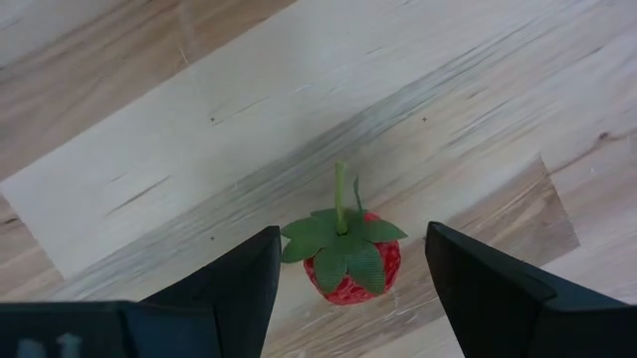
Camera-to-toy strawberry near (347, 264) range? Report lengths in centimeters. 10.4 cm or so.
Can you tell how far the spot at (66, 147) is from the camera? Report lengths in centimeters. Somewhere near 11.9 cm.
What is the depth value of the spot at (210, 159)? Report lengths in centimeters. Close to 12.0 cm.
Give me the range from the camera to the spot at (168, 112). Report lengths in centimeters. I'd say 11.7 cm.
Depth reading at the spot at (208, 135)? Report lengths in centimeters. 11.8 cm from the camera.
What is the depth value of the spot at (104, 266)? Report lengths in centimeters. It's about 12.7 cm away.
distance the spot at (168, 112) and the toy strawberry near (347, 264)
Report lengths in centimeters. Approximately 8.4 cm.
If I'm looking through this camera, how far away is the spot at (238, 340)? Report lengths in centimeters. About 6.9 cm from the camera.
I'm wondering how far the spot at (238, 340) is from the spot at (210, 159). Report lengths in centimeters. Straight line: 7.0 cm.
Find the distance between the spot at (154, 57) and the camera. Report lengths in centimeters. Roughly 11.4 cm.
